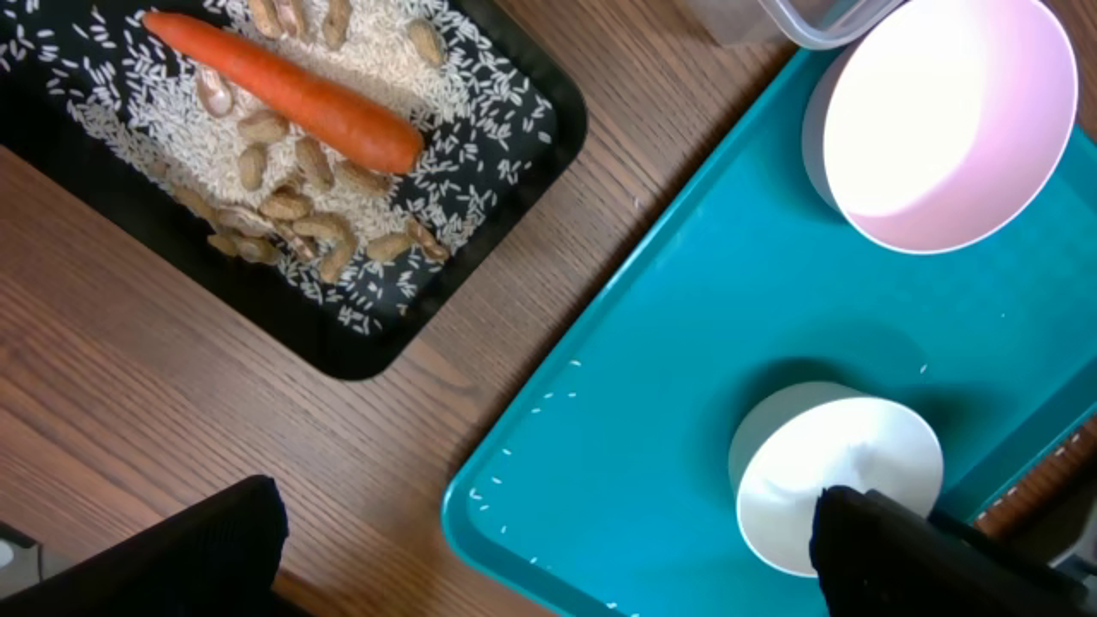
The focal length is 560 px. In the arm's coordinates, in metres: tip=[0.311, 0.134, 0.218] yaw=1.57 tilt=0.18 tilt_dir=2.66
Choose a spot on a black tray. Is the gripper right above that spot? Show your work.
Black tray: pixel (43, 137)
Going straight down, the gripper lands at: (514, 253)
Offset right in the image ≈ -0.219 m
Offset up in the image ≈ 0.061 m
Image right, in the arm's axes = (cos(yaw), sin(yaw)) = (cos(1.57), sin(1.57)) = (0.001, 1.000)
Image up, in the arm's axes = (-sin(yaw), cos(yaw)) = (-1.000, 0.001)
Move = offset right × image right + offset up × image up = -0.219 × (0.001, 1.000) + 0.061 × (-1.000, 0.001) = (-0.061, -0.219) m
Goal = tip + move = (0.311, 0.134) + (-0.061, -0.219) = (0.250, -0.085) m
Length of the move = √((-0.061)² + (-0.219)²) = 0.227 m
Lined up (within 0.02 m)? 0.227 ≥ 0.02, so no
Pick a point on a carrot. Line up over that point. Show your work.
Carrot: pixel (374, 137)
Going straight down, the gripper lands at: (514, 253)
Offset right in the image ≈ -0.065 m
Offset up in the image ≈ 0.061 m
Image right, in the arm's axes = (cos(yaw), sin(yaw)) = (cos(1.57), sin(1.57)) = (0.001, 1.000)
Image up, in the arm's axes = (-sin(yaw), cos(yaw)) = (-1.000, 0.001)
Move = offset right × image right + offset up × image up = -0.065 × (0.001, 1.000) + 0.061 × (-1.000, 0.001) = (-0.061, -0.065) m
Goal = tip + move = (0.311, 0.134) + (-0.061, -0.065) = (0.250, 0.069) m
Length of the move = √((-0.061)² + (-0.065)²) = 0.089 m
Already lined up (within 0.02 m)? 0.089 ≥ 0.02, so no
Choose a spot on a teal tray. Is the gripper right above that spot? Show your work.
Teal tray: pixel (756, 302)
Going straight down, the gripper lands at: (514, 253)
Offset right in the image ≈ 0.141 m
Offset up in the image ≈ -0.030 m
Image right, in the arm's axes = (cos(yaw), sin(yaw)) = (cos(1.57), sin(1.57)) = (0.001, 1.000)
Image up, in the arm's axes = (-sin(yaw), cos(yaw)) = (-1.000, 0.001)
Move = offset right × image right + offset up × image up = 0.141 × (0.001, 1.000) + (-0.030) × (-1.000, 0.001) = (0.030, 0.141) m
Goal = tip + move = (0.311, 0.134) + (0.030, 0.141) = (0.341, 0.275) m
Length of the move = √(0.030² + 0.141²) = 0.144 m
Lined up (within 0.02 m)? 0.144 ≥ 0.02, so no
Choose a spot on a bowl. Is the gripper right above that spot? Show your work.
Bowl: pixel (825, 436)
Going straight down, the gripper lands at: (514, 253)
Offset right in the image ≈ 0.190 m
Offset up in the image ≈ -0.113 m
Image right, in the arm's axes = (cos(yaw), sin(yaw)) = (cos(1.57), sin(1.57)) = (0.001, 1.000)
Image up, in the arm's axes = (-sin(yaw), cos(yaw)) = (-1.000, 0.001)
Move = offset right × image right + offset up × image up = 0.190 × (0.001, 1.000) + (-0.113) × (-1.000, 0.001) = (0.113, 0.190) m
Goal = tip + move = (0.311, 0.134) + (0.113, 0.190) = (0.424, 0.324) m
Length of the move = √(0.113² + 0.190²) = 0.221 m
Lined up (within 0.02 m)? 0.221 ≥ 0.02, so no
